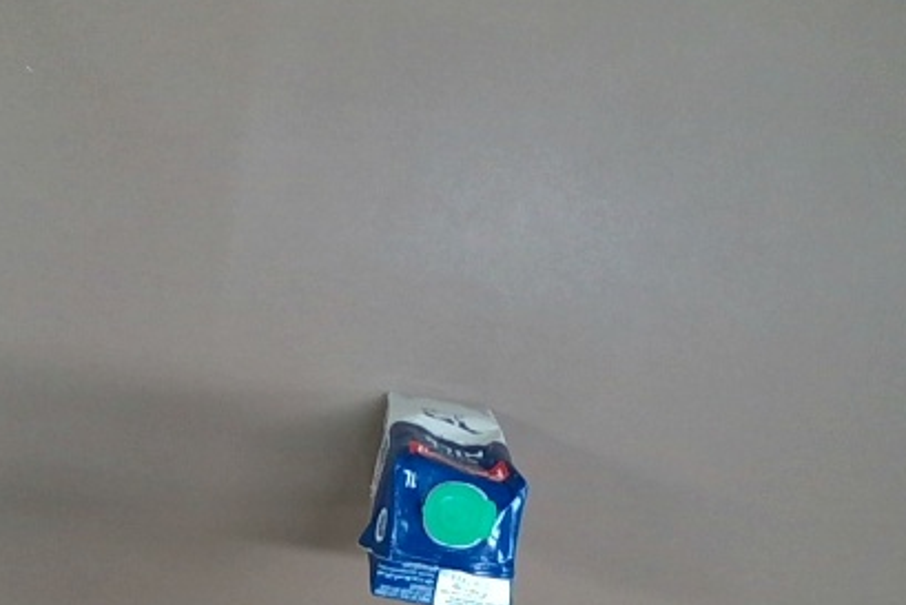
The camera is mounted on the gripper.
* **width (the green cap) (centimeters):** 3.5
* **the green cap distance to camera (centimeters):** 41.7
